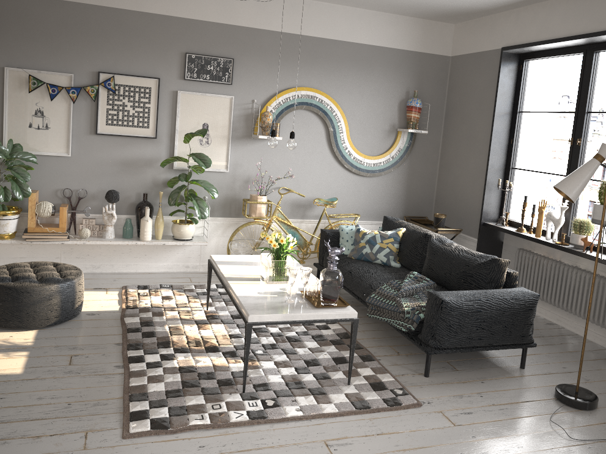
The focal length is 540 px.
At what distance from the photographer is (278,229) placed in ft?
20.0

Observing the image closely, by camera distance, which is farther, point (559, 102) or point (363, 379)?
point (559, 102)

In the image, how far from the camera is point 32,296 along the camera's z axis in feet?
12.9

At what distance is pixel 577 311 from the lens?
4848mm

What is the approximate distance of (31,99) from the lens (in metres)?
5.01

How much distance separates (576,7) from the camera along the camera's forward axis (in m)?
4.59

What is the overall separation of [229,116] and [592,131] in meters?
43.0

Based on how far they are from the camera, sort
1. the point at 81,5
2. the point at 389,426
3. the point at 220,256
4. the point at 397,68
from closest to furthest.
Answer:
the point at 389,426 → the point at 220,256 → the point at 81,5 → the point at 397,68

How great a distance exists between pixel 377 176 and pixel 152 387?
384cm

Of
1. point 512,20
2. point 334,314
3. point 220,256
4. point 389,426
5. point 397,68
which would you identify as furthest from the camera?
point 397,68

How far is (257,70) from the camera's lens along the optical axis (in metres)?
5.64

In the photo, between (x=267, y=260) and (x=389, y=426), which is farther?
(x=267, y=260)

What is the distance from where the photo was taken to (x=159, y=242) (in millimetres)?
5387

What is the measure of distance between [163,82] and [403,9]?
2691mm

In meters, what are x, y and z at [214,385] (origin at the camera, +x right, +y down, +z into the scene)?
(-0.54, 0.97, 3.40)

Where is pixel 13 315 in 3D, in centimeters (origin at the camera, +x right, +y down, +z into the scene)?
(-208, 63, 393)

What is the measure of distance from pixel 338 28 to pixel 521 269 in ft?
10.5

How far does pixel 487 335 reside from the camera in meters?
3.83

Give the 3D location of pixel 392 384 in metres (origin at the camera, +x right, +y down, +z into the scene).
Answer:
(0.59, 1.03, 3.64)

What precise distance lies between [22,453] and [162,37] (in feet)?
13.0

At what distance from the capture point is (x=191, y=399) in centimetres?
321

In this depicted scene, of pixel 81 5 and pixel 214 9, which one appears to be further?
pixel 214 9

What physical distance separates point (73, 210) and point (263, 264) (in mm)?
2298
